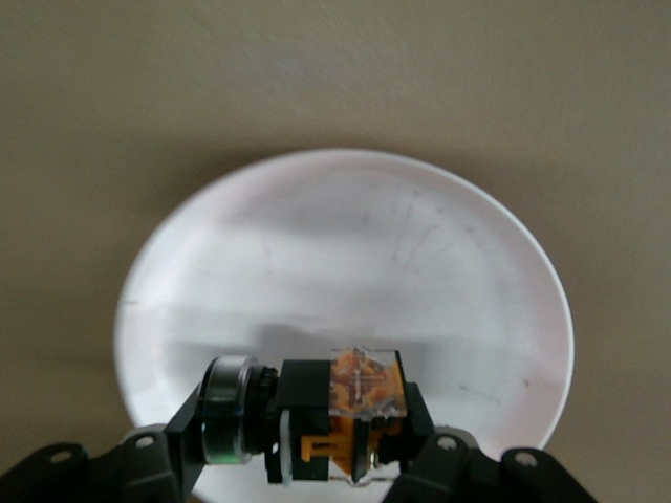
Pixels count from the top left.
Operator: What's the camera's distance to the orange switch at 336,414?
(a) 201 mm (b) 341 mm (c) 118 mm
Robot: c
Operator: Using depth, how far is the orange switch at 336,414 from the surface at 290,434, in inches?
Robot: 0.6 in
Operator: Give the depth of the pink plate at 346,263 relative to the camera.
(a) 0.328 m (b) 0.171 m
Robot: b
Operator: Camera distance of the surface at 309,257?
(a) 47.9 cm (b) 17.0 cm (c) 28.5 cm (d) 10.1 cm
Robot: b
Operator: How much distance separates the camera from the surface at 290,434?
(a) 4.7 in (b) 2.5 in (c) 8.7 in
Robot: a
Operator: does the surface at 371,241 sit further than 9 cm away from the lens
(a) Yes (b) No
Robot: a
